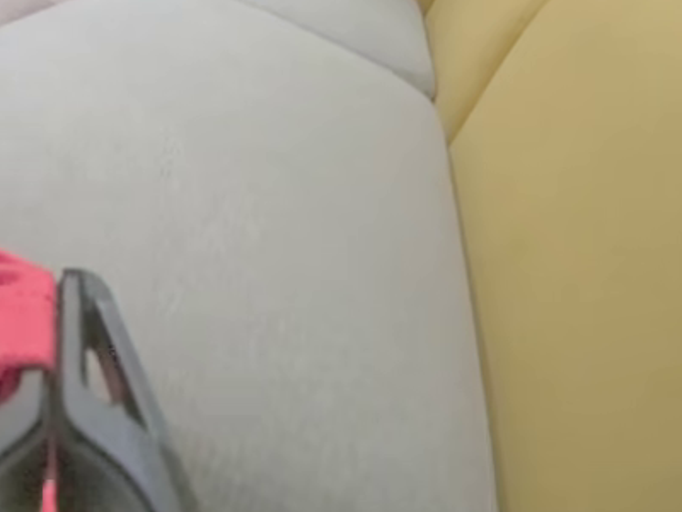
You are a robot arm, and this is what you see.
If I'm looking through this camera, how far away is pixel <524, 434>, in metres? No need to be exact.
0.64
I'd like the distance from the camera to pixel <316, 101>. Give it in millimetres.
1017
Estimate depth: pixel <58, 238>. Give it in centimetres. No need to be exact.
50
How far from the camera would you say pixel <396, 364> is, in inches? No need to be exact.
24
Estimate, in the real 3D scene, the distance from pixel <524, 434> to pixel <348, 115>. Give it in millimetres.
503
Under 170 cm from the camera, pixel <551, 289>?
Yep.
